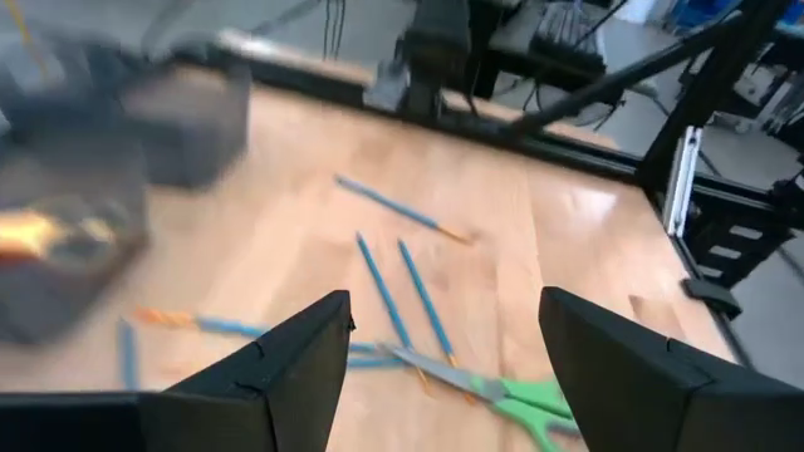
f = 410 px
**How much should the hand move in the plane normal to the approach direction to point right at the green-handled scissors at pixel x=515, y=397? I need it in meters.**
0.069m to the right; 0.159m down.

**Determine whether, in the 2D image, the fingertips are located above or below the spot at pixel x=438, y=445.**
Above.

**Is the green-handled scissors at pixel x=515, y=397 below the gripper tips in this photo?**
Yes.

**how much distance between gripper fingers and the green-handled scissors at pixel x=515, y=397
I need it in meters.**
0.221m.

